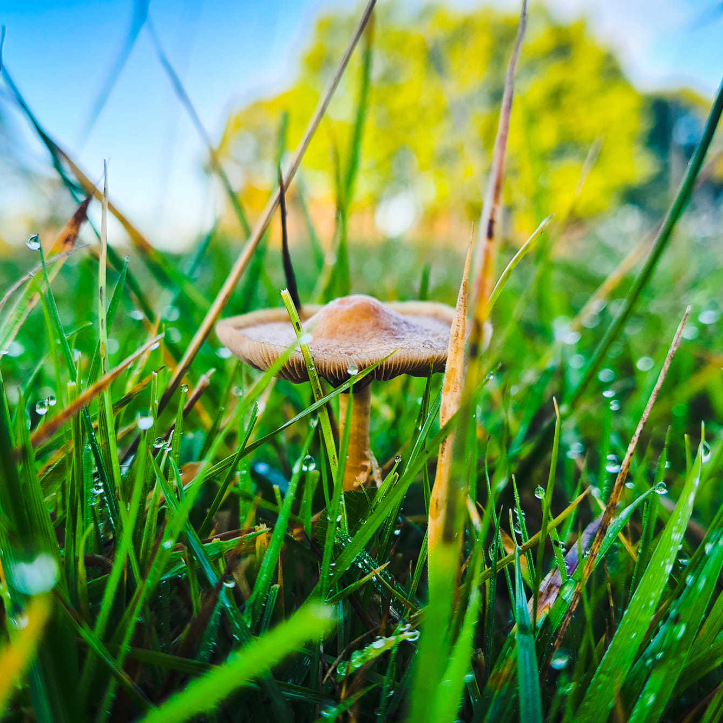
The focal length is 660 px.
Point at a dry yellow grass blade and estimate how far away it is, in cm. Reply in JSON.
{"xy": [618, 486], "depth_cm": 9.4}
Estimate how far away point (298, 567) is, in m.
0.109
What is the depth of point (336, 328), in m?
0.123
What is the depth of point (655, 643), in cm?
8.2
